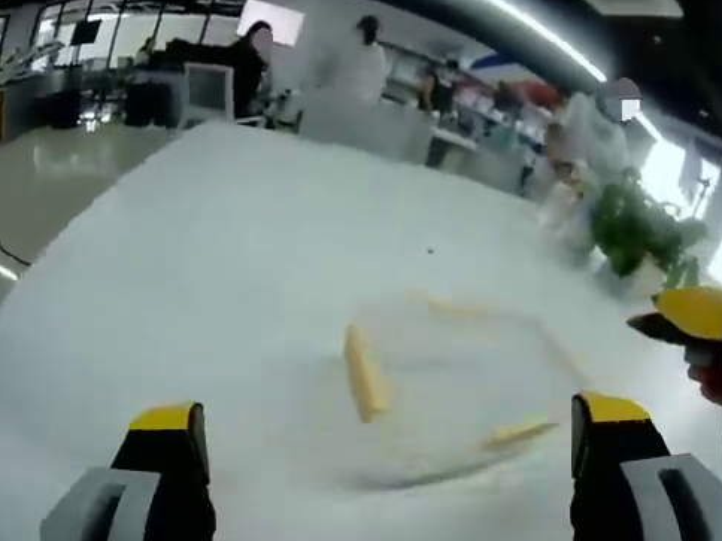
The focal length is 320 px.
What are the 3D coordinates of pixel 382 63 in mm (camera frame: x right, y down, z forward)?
(126, -1491, 1930)

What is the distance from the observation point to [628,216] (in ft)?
1.709

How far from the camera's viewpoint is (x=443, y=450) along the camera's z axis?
19.8 centimetres

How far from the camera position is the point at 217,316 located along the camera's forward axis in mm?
252

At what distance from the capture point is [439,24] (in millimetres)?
3760

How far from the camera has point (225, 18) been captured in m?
3.494

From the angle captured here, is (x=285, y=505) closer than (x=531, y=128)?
Yes

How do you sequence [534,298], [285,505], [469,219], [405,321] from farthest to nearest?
[469,219], [534,298], [405,321], [285,505]

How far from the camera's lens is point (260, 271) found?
31.8 cm

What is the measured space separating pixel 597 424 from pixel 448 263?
1.293 feet

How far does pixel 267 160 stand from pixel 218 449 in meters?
0.585

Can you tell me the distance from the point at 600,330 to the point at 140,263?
648 mm

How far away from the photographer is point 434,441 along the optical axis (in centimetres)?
20.4

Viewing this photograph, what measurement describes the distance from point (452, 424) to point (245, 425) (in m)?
0.153

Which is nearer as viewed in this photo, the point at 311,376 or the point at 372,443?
the point at 372,443

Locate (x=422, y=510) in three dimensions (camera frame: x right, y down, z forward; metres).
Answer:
(0.035, 0.155, 0.158)

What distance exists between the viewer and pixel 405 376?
25.6cm
